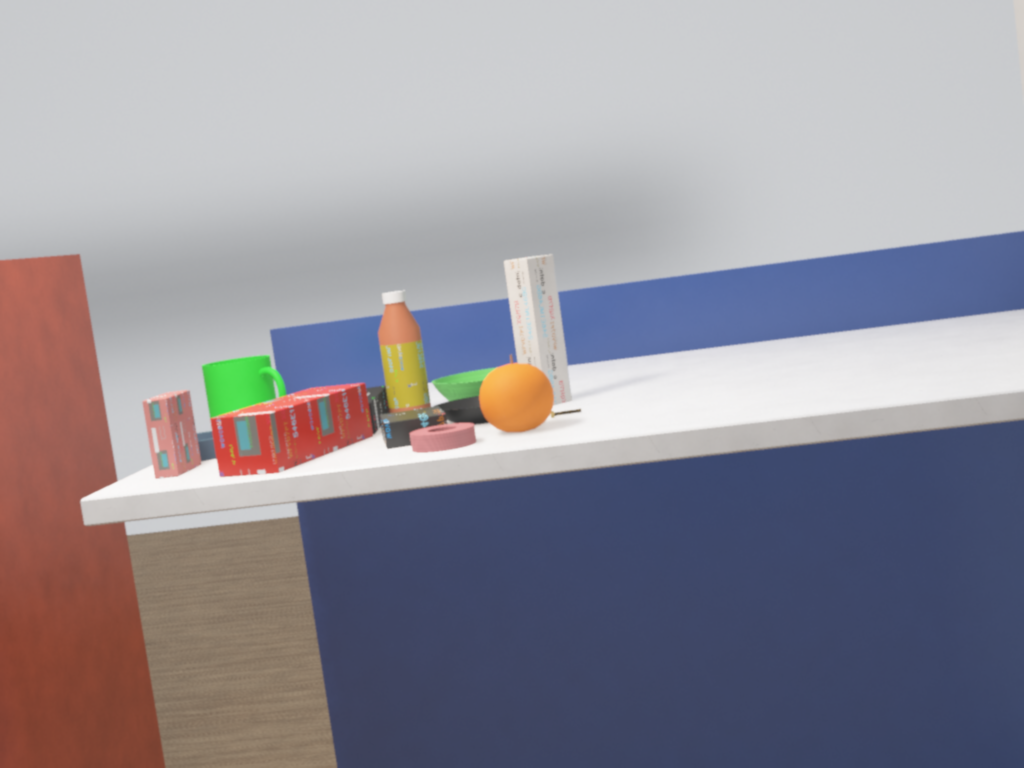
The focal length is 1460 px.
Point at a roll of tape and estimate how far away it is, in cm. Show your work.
Pixel: (443, 437)
Edge pixels: (411, 442), (474, 433)
Size in pixels = √((474 − 411)² + (442 − 433)²) = 64 px
Real size ≈ 6.8 cm
Depth = focal length × real size / size in pixels = 1460 × 6.8 / 64 = 155.1 cm
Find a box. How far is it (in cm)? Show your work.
Pixel: (171, 434)
Edge pixels: (165, 393), (178, 476)
Size in pixels = √((178 − 165)² + (476 − 393)²) = 84 px
Real size ≈ 9.3 cm
Depth = focal length × real size / size in pixels = 1460 × 9.3 / 84 = 161.6 cm
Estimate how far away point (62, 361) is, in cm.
226.4
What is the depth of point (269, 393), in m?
1.92
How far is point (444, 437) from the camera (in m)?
1.54
